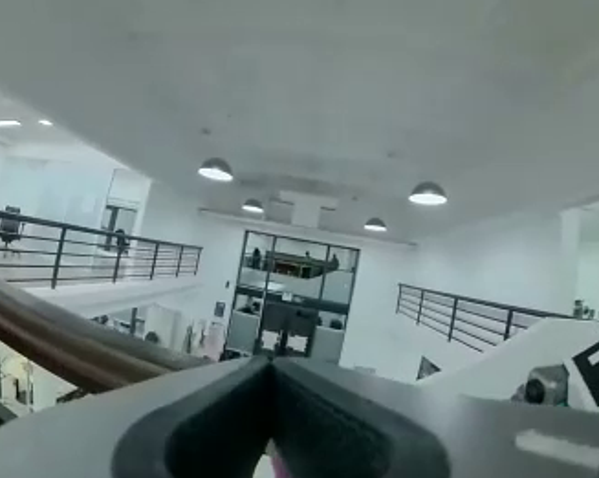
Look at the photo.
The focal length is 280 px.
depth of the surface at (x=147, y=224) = 530 centimetres
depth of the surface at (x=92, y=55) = 227 centimetres
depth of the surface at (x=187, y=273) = 709 centimetres
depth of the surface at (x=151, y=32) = 261 centimetres
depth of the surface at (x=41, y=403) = 248 centimetres
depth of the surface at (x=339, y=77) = 330 centimetres
